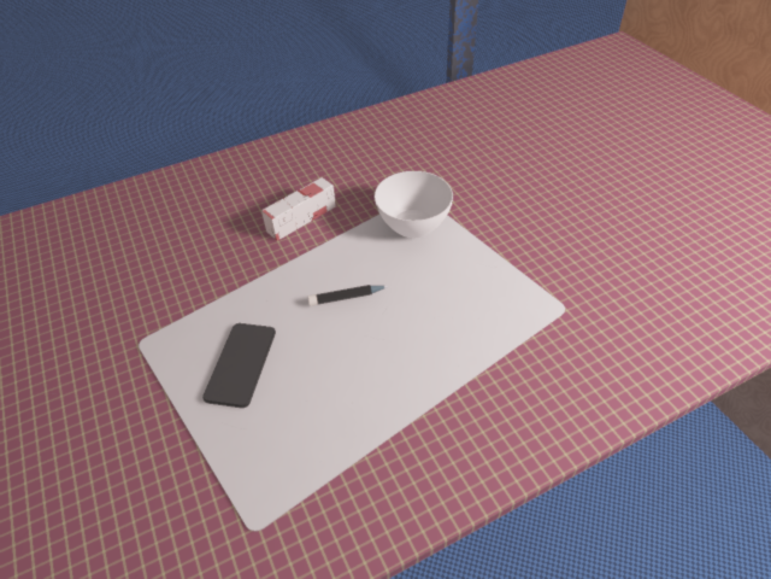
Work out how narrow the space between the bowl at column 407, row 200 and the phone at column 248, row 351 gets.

28.3 centimetres

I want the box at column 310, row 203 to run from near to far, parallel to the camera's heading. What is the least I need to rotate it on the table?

50 deg

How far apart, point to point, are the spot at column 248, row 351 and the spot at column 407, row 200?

43.9 centimetres

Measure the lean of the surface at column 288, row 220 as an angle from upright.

0 deg

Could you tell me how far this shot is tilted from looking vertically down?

42 deg

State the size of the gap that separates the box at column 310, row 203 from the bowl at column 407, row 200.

9.6 centimetres

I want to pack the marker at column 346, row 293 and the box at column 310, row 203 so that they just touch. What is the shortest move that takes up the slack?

17.2 centimetres

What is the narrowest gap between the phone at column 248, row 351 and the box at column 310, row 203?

20.9 centimetres

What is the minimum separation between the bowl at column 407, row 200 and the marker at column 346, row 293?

11.4 centimetres

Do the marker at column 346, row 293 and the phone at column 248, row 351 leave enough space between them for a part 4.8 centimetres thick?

yes

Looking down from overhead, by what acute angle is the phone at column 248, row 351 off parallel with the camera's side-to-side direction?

80 deg

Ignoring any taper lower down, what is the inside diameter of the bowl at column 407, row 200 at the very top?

14.1 centimetres

